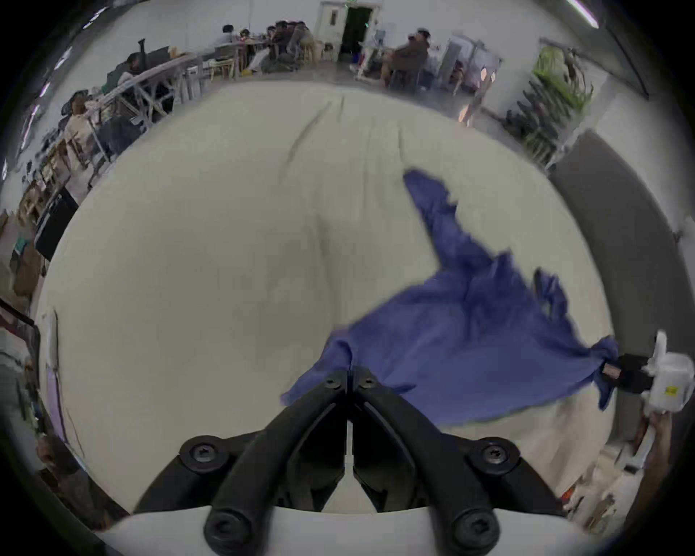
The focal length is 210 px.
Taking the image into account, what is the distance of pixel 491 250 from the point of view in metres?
0.317

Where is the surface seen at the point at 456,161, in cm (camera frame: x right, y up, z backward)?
(29.4, 31.8, -45.0)

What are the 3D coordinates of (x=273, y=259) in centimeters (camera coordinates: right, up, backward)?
(-9.0, 2.4, -24.0)

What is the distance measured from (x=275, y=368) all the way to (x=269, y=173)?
0.299 m

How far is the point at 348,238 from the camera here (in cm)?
27.0

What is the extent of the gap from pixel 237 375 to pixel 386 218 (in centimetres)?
28.2

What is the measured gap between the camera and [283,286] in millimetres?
228

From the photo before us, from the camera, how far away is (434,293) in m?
0.252

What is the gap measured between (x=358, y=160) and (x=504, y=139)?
5.002 meters

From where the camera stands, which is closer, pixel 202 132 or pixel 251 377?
pixel 251 377

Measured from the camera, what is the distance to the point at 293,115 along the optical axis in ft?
1.395

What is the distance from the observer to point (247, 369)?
0.182 metres

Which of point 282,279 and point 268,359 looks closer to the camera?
point 268,359

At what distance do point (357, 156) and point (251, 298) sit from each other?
1.088 feet

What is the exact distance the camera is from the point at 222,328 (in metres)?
0.194

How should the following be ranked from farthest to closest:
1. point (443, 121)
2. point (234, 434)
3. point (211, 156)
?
point (443, 121) > point (211, 156) > point (234, 434)

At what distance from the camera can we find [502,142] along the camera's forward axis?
2665mm

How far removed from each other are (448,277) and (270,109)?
2.065ft

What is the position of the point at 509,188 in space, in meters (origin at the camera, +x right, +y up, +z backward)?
(0.504, 0.282, -0.472)

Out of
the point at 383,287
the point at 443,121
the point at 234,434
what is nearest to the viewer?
the point at 234,434

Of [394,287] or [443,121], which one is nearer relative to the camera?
[394,287]

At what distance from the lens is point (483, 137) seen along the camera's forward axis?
69.6 centimetres

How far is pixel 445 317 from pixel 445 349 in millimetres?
35
